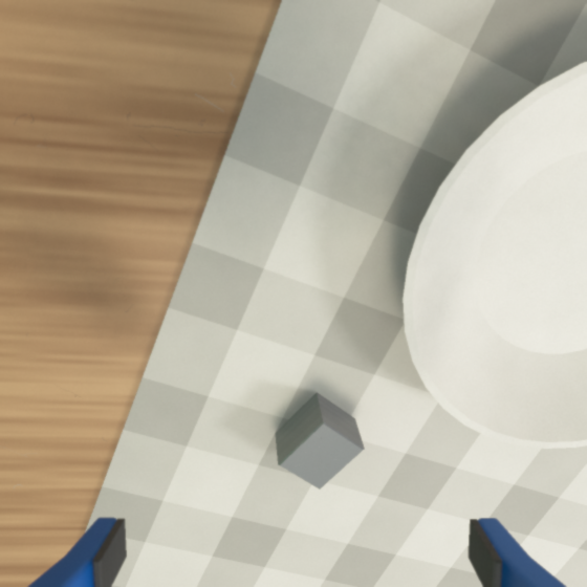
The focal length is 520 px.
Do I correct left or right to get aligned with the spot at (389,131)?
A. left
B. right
B. right

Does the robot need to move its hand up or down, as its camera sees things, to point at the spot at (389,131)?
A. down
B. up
B. up

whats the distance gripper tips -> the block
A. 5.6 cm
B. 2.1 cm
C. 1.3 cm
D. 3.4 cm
A. 5.6 cm

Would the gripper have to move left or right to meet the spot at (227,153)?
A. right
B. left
B. left

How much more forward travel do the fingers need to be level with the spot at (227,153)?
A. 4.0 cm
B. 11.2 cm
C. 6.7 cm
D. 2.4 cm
A. 4.0 cm

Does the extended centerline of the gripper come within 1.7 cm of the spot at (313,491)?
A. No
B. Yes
A. No

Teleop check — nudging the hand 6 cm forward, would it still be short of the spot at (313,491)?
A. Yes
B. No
A. Yes

